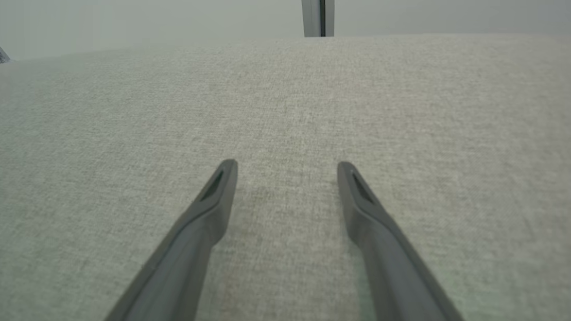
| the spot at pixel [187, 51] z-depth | 25.9 cm |
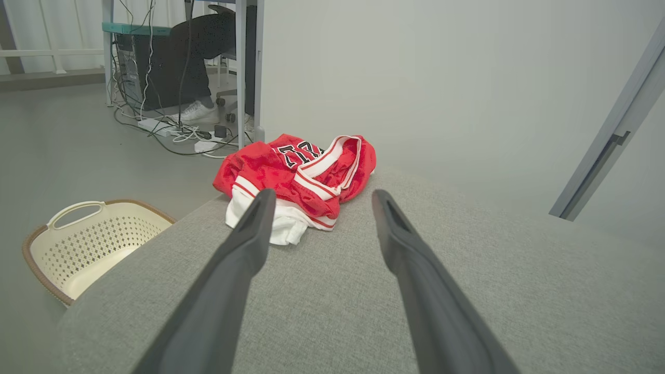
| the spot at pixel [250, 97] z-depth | 119.0 cm |
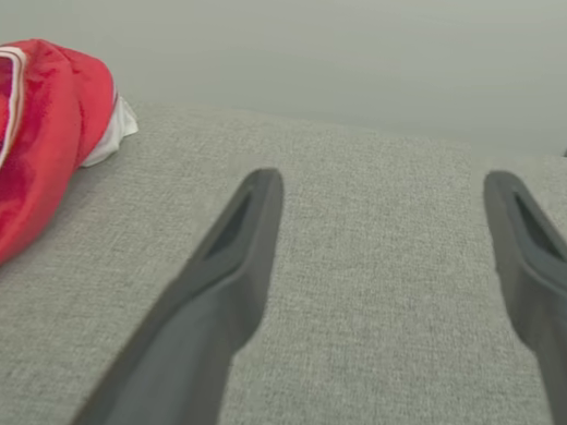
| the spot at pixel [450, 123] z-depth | 66.8 cm |
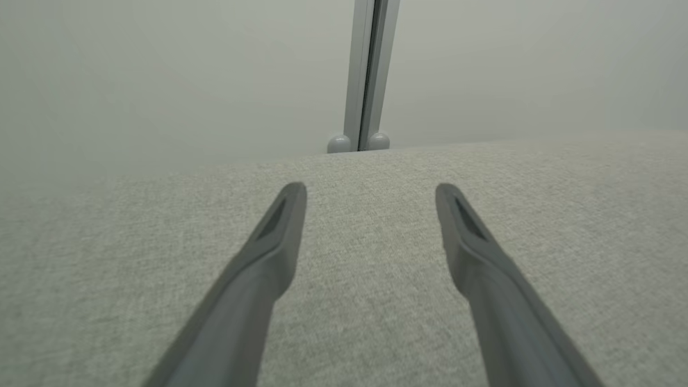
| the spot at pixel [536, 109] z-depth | 63.1 cm |
